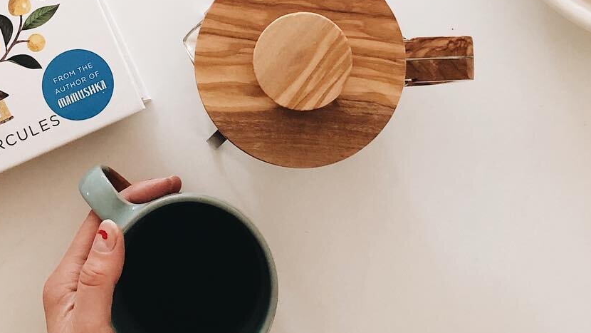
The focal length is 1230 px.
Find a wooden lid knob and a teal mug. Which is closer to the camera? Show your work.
Wooden lid knob: pixel (302, 60), depth ≈ 57.8 cm
Teal mug: pixel (185, 281), depth ≈ 65.4 cm
Depths: 57.8 < 65.4
Closer to the camera: wooden lid knob
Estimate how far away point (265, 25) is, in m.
0.593
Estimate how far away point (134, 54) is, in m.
0.694
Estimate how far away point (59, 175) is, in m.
0.692
